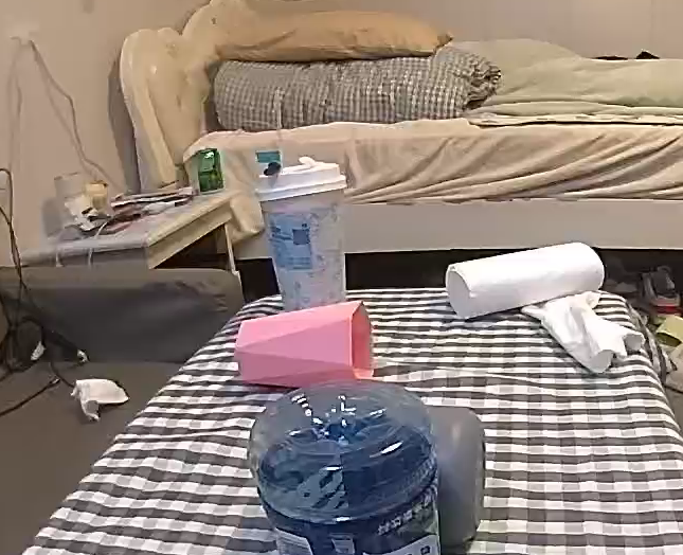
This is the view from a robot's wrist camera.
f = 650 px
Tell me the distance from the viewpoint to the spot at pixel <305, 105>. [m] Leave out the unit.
1.93

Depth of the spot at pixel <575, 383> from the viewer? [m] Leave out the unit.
0.45

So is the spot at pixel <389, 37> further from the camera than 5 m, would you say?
Nope

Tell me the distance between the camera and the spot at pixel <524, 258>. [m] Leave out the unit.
0.60

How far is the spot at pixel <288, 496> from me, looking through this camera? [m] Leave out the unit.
0.22

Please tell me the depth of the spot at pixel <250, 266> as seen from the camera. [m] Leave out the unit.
1.94

